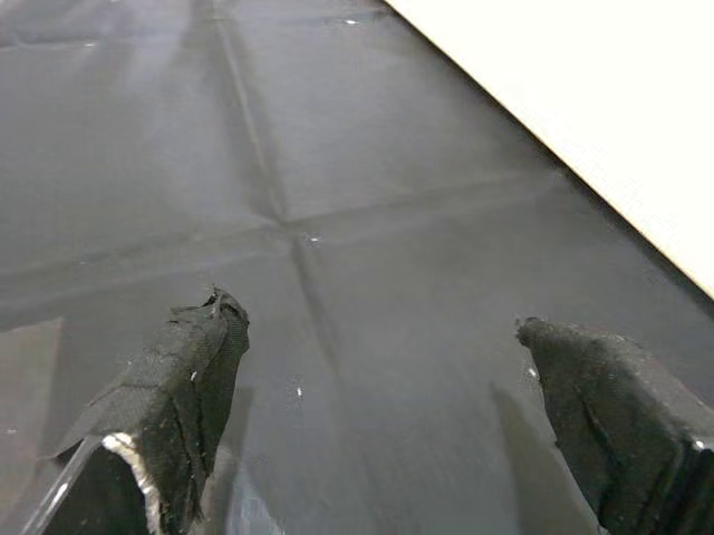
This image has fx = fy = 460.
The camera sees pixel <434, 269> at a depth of eighteen centimetres.
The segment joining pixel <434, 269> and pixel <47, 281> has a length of fifteen centimetres.
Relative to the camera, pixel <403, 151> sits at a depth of twenty-three centimetres.
